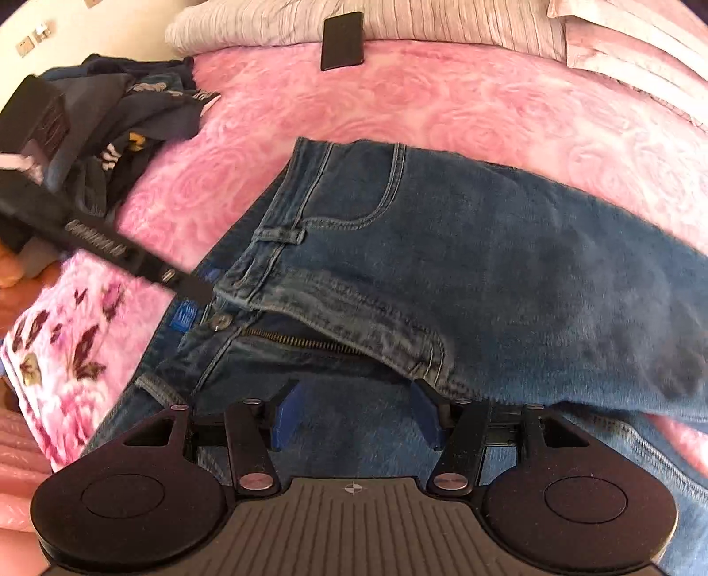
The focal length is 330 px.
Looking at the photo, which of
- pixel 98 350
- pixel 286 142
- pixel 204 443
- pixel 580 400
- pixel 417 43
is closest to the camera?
pixel 204 443

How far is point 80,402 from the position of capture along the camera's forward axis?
0.218 meters

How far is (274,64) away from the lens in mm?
451

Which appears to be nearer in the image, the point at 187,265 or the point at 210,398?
the point at 210,398

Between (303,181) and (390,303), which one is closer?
(390,303)

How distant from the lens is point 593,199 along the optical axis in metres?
0.220

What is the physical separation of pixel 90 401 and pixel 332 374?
8.93 inches

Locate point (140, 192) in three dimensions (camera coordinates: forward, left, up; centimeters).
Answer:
(33.1, 24.8, 13.3)

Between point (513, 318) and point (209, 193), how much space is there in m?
0.295

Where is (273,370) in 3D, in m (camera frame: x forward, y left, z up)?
(0.199, 0.043, -0.043)

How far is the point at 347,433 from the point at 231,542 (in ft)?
0.468

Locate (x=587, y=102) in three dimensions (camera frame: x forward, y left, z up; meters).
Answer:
(0.290, -0.345, 0.277)

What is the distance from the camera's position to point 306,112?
34.7 centimetres

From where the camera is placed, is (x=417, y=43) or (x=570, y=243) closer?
(x=570, y=243)

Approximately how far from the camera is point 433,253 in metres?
0.210

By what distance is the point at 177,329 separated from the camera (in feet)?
0.726

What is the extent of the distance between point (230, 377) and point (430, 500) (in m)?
0.170

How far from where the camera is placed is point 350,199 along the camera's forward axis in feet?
0.803

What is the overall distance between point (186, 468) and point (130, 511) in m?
0.017

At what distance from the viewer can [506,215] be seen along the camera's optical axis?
0.218m

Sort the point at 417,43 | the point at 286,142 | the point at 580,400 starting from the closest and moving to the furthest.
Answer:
the point at 580,400
the point at 286,142
the point at 417,43

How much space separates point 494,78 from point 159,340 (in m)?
0.498

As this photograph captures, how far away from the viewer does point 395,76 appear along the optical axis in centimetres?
36.1
